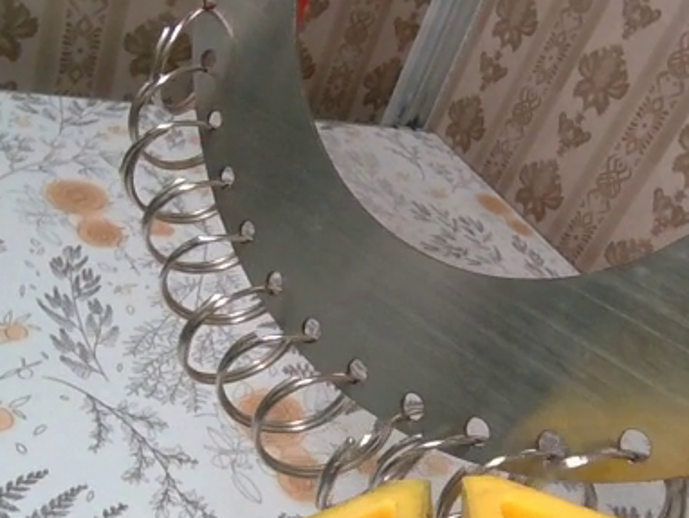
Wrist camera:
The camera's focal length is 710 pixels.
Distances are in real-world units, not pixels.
Between the spot at pixel 466,320 and the spot at pixel 350,513, the distance is 0.032 m.
Seen from the camera, of the spot at pixel 605,98 and the spot at pixel 480,452 the further one is the spot at pixel 605,98.
From the lens, the spot at pixel 466,320 is about 0.100 m away.
The spot at pixel 345,275 sits 0.114 m from the camera.
Along the camera's viewing axis, the spot at pixel 468,212 is 0.697 m out.
The spot at pixel 98,470 has a depth from the camera of 0.342 m.
The spot at pixel 350,513 sits 0.081 m from the camera.
The actual distance between the spot at pixel 605,98 and the spot at pixel 345,275 is close to 0.650 m.
